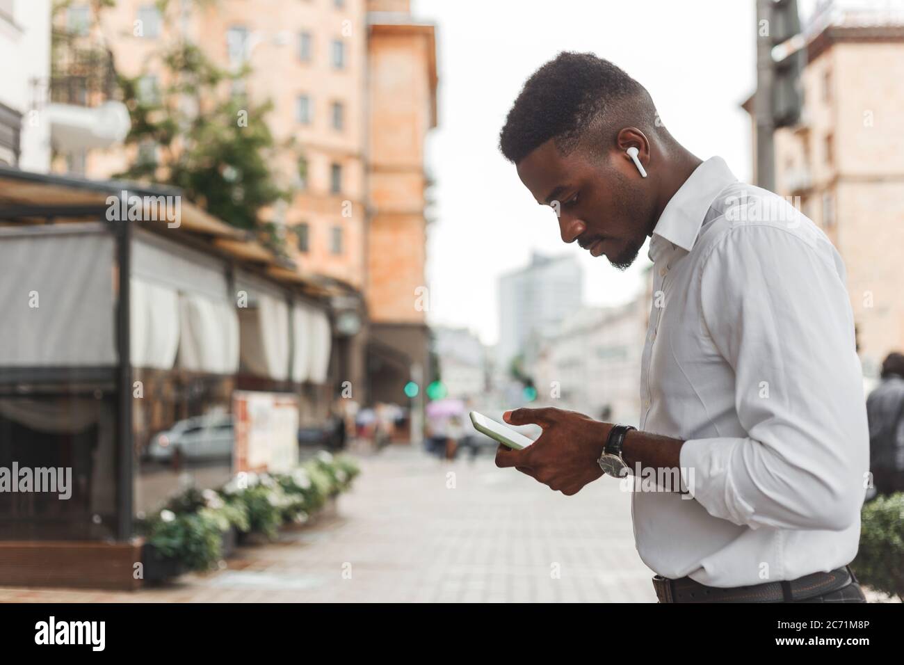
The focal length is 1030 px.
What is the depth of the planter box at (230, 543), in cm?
1057.8
